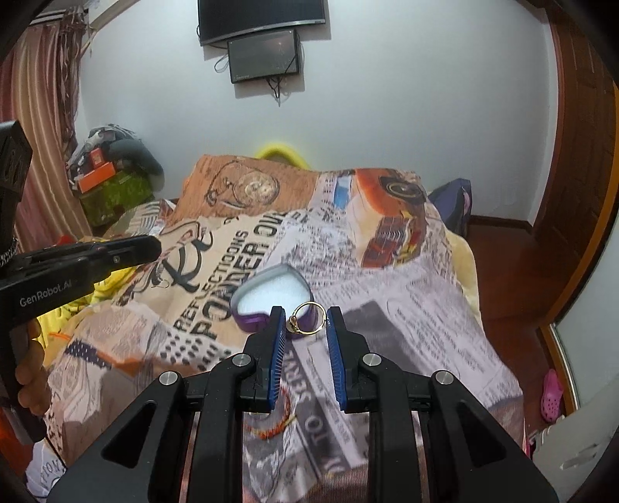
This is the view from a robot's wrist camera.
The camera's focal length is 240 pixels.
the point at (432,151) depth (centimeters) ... 123.5
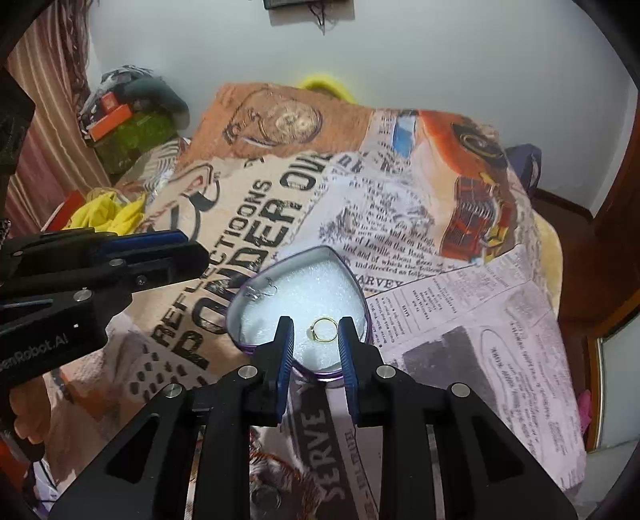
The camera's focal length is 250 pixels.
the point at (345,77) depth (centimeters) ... 97.5
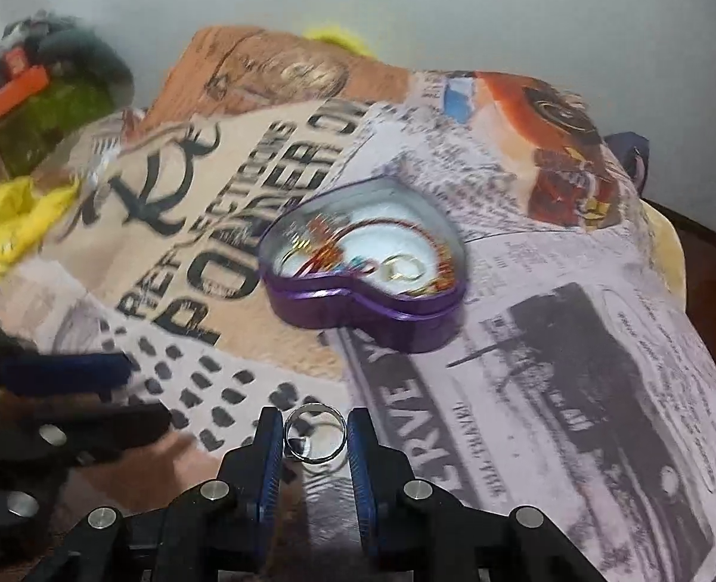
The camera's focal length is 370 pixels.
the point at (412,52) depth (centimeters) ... 112.1
